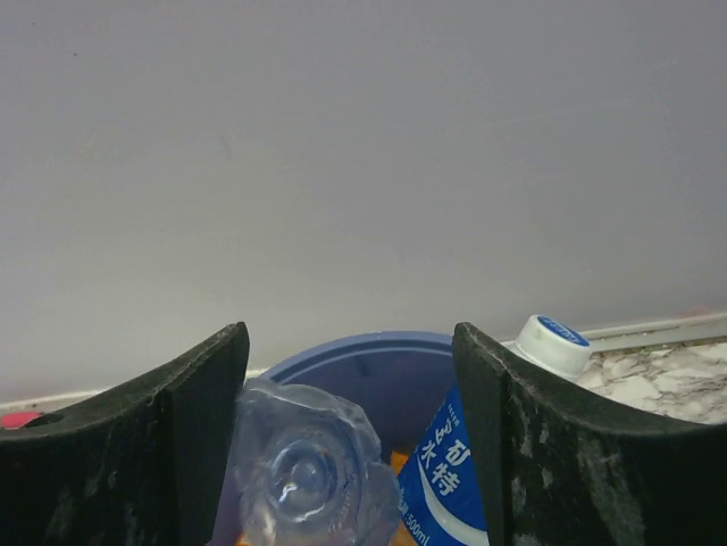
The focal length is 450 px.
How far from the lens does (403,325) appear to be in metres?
0.52

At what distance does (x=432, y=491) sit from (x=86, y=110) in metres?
0.31

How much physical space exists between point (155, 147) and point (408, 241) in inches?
8.60

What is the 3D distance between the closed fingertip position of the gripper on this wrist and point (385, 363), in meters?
0.12

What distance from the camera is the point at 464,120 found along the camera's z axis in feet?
1.01

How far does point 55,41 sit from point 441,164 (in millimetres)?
259

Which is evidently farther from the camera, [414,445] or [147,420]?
[414,445]

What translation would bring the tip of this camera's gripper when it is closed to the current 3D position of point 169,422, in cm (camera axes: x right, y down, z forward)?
(-3.5, 1.1, -5.8)

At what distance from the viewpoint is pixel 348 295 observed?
1.534ft

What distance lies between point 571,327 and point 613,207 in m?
0.19

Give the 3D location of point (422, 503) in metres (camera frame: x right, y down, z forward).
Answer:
(0.025, 0.102, 0.199)

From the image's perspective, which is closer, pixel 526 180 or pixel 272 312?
pixel 526 180

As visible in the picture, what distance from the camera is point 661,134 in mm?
323

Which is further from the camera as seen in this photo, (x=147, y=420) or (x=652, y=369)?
(x=652, y=369)

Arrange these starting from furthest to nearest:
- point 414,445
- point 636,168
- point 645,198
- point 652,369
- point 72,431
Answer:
point 652,369
point 645,198
point 636,168
point 414,445
point 72,431

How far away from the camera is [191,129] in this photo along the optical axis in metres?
0.31

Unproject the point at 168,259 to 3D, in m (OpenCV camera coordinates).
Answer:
(-0.185, -0.015, 0.413)

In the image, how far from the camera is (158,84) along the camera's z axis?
0.28 metres

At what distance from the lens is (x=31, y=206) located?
356 millimetres

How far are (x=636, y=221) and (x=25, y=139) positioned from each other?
49.0 centimetres

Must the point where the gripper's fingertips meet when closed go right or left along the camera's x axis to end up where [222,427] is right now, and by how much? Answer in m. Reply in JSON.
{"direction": "left", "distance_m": 0.034}

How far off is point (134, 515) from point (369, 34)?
0.869 feet

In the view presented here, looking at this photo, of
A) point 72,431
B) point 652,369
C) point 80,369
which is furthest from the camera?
point 80,369

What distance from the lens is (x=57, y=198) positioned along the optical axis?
35.0cm

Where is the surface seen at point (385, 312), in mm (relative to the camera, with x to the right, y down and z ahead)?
(21, 40, 493)

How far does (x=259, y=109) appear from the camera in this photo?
0.30m

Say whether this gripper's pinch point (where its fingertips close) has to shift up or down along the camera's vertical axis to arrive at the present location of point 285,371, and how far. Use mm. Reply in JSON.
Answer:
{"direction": "down", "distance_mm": 35}
